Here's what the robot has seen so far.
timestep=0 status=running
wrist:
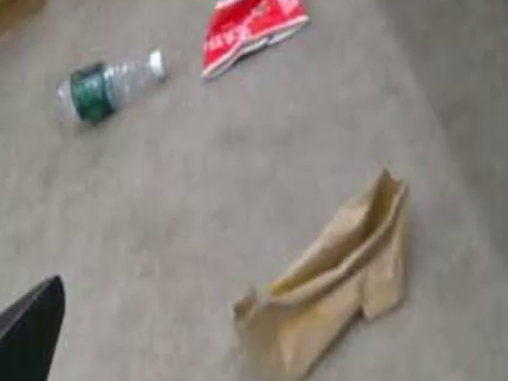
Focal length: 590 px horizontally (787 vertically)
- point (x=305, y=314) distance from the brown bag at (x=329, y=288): 2.7 centimetres.
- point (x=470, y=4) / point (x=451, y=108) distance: 14.5 centimetres.
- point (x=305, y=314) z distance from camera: 51.4 centimetres.
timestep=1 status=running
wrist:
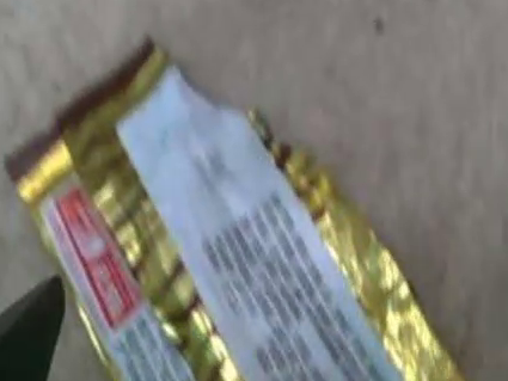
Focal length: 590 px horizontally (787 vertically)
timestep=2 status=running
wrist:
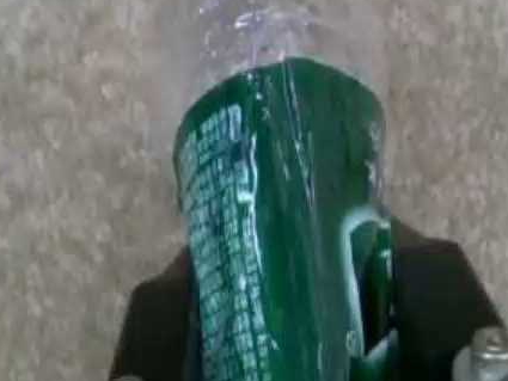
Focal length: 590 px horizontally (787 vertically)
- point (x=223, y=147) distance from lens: 10.1 centimetres.
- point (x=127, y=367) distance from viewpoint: 9.4 centimetres.
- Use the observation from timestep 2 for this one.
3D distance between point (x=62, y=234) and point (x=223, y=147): 6.8 centimetres.
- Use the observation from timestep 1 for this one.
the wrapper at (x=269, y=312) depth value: 13.3 centimetres.
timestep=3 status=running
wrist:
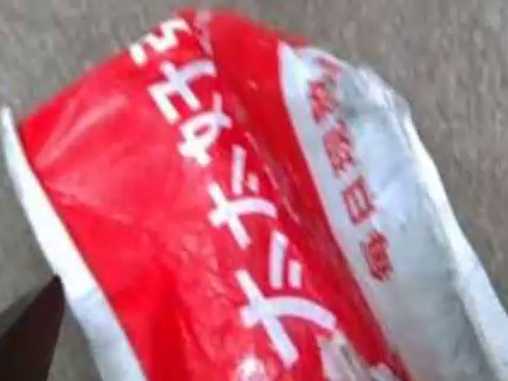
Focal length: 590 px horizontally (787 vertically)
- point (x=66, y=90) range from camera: 15.0 centimetres.
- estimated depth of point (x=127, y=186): 13.5 centimetres.
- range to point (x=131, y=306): 12.9 centimetres.
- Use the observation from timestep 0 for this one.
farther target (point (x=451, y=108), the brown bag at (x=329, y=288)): Point (x=451, y=108).
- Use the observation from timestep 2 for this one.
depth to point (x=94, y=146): 16.0 centimetres.
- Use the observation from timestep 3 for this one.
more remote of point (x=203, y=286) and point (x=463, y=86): Point (x=463, y=86).
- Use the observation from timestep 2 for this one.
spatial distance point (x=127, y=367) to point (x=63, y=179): 7.3 centimetres.
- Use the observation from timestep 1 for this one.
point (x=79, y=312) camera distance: 13.9 centimetres.
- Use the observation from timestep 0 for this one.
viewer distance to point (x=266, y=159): 71.1 centimetres.
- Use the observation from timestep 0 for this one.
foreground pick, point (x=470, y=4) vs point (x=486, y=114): Point (x=486, y=114).
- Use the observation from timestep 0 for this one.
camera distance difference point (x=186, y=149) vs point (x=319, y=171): 12.9 centimetres.
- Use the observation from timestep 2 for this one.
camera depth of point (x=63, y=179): 15.6 centimetres.
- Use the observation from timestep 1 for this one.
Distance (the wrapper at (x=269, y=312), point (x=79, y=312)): 4.5 centimetres.
